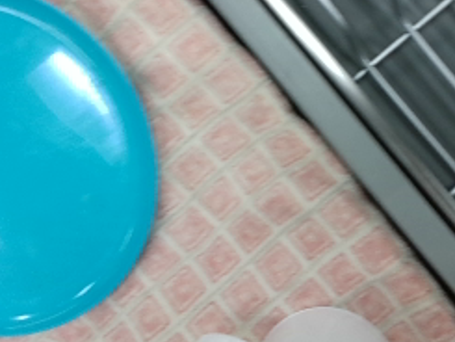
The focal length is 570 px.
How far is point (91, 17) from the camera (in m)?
0.271
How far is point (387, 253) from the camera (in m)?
0.270
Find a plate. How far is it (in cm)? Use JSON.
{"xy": [71, 160], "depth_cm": 27.6}
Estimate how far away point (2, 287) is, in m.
0.287
